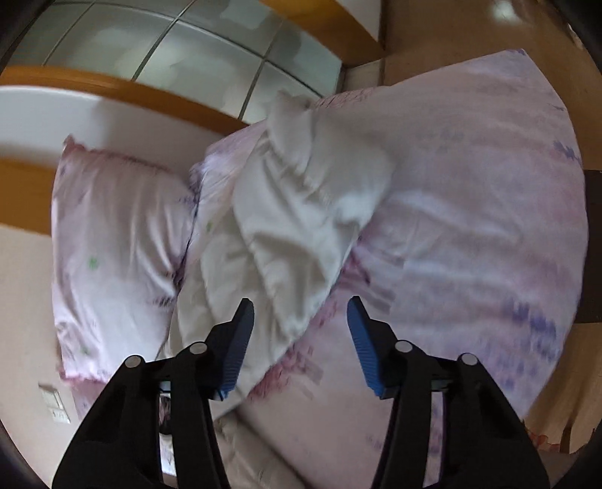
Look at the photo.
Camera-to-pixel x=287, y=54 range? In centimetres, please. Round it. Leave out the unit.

86

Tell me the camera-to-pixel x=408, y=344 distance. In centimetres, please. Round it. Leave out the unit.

8

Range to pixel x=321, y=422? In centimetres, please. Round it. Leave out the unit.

14

